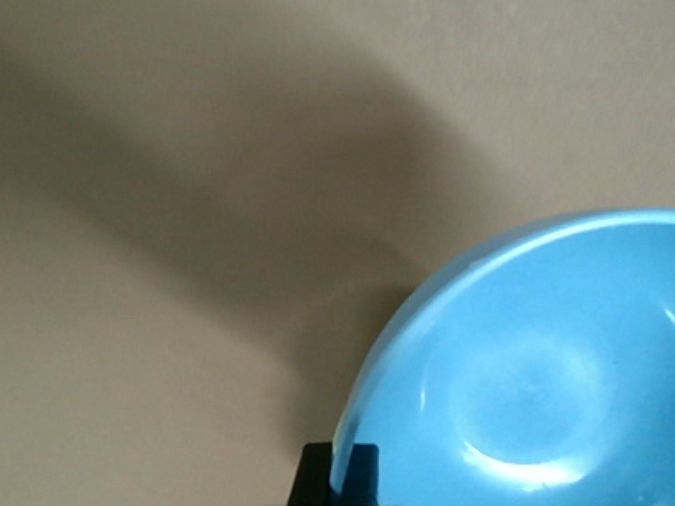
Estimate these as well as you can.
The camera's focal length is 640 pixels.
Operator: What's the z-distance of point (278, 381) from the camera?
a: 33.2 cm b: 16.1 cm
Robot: a: 33.2 cm
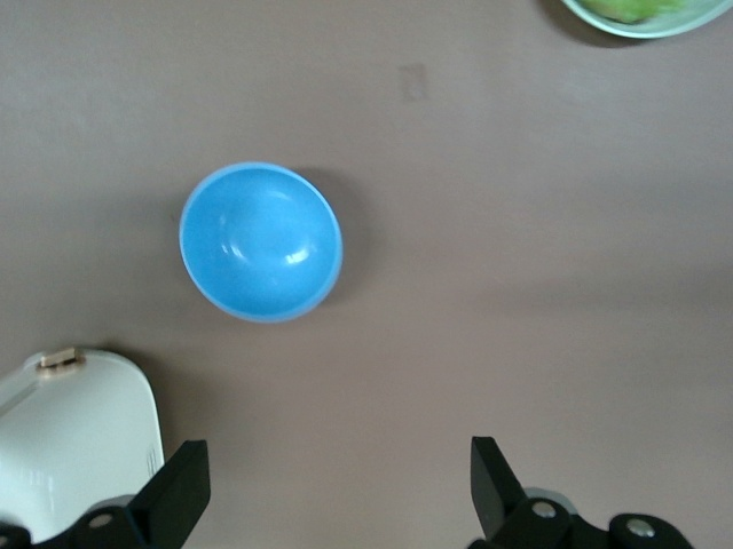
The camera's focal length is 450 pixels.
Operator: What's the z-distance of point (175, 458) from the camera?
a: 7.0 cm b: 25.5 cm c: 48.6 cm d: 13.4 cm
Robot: d: 13.4 cm
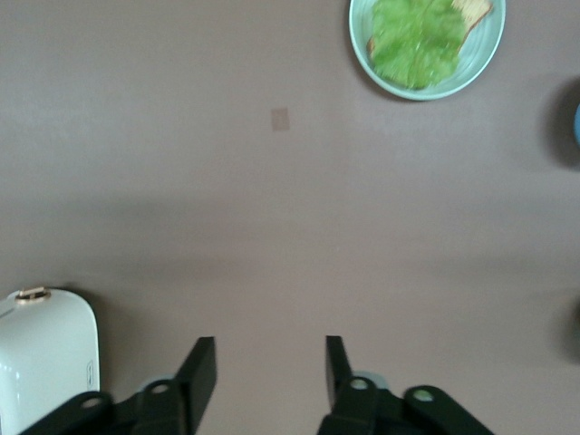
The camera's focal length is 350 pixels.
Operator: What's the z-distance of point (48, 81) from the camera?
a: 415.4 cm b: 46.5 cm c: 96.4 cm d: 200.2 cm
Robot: b: 46.5 cm
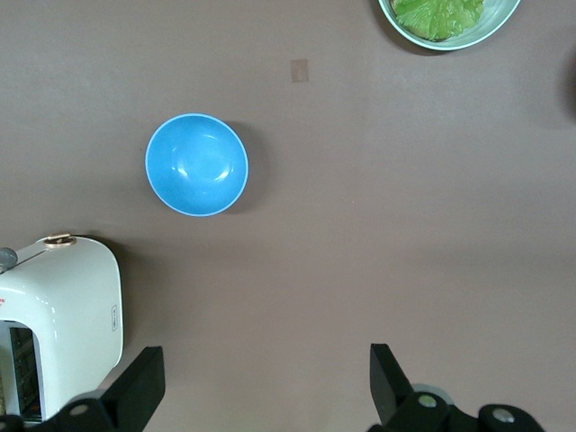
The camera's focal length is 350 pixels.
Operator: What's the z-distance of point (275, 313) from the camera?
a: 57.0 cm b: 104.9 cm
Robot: a: 57.0 cm
